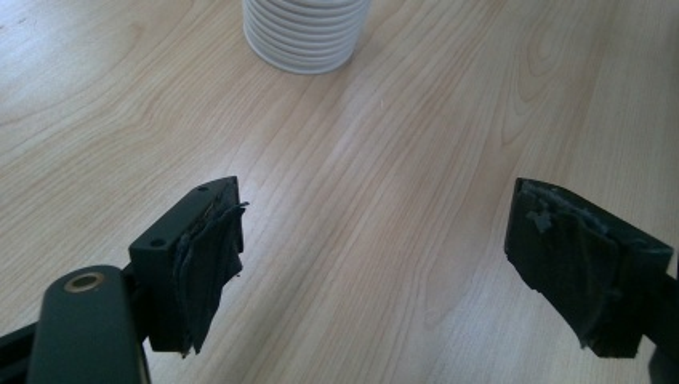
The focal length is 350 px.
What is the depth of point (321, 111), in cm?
20.3
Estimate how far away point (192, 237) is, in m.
0.072
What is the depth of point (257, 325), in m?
0.150
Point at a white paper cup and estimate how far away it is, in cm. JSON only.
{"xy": [303, 32], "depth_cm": 18.4}
